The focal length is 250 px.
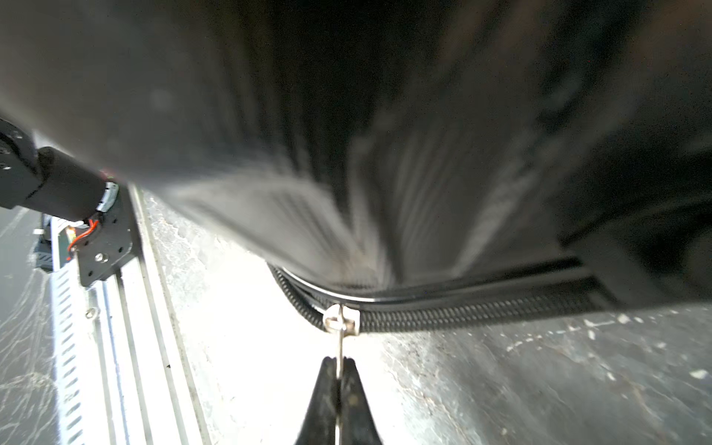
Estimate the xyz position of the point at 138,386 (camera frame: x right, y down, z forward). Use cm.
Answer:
(-18.5, 13.6, 22.1)

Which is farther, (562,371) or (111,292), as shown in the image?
(111,292)

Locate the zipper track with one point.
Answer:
(481, 314)

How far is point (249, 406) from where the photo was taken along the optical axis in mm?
192

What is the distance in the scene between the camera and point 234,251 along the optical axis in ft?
0.785

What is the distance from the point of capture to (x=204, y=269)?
24.2 centimetres

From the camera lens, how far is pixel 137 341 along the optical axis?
23.6 centimetres

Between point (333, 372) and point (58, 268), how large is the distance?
1.292ft

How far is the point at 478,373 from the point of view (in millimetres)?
162

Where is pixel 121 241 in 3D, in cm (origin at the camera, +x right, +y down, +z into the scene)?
(-24.3, 1.9, 27.0)

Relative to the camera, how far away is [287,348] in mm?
199

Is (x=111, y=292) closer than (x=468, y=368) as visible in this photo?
No

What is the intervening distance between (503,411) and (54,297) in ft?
1.460

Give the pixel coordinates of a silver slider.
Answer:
(342, 317)

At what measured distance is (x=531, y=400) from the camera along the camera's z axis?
0.152 m

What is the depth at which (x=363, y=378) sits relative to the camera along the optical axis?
178mm

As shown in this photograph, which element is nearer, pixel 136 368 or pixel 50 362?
pixel 136 368

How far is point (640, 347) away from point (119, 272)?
0.437 meters
